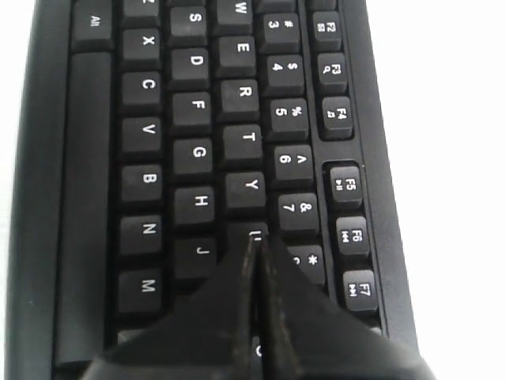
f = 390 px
[request] Sideways adjustment for the key at (139, 231)?
Options: 42 millimeters to the left | 42 millimeters to the right
[reply] 42 millimeters to the left
[request] how far sideways is the keyboard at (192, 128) from the tool tip
Options: 24 millimeters to the left | 24 millimeters to the right
[reply] 24 millimeters to the left
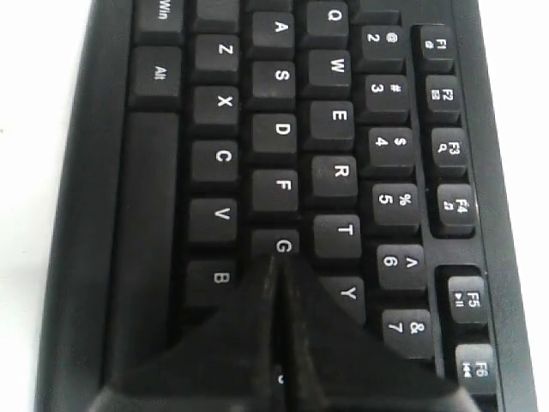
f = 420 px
[request] Sideways adjustment for the keyboard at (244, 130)?
[reply] 11 millimeters to the left
[request] how far sideways is the key at (155, 69) from the tool tip
Options: 40 millimeters to the right | 40 millimeters to the left
[reply] 40 millimeters to the left
